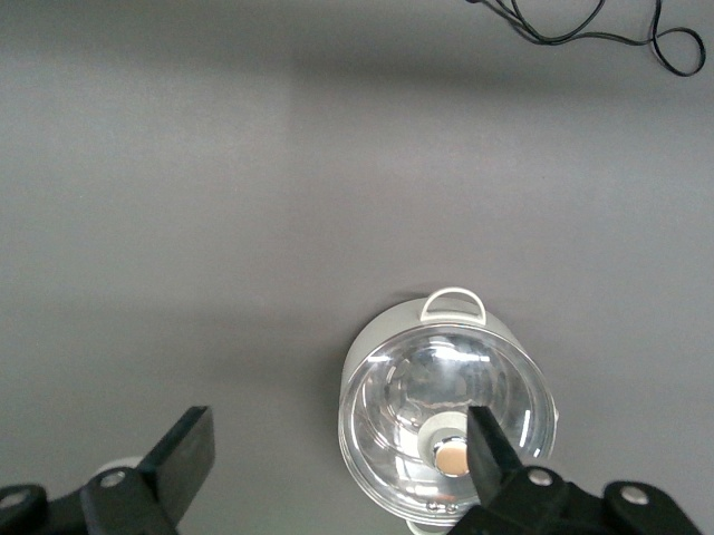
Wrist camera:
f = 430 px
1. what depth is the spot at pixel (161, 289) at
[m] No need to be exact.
0.60 metres.
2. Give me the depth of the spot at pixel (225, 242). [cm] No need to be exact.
58 centimetres.
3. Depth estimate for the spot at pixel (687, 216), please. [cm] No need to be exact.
57 centimetres.
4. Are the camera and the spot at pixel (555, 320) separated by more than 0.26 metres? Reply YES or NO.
YES.
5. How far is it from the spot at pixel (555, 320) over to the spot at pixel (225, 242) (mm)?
462 millimetres.
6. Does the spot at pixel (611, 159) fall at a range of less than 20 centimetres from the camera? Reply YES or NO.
NO.
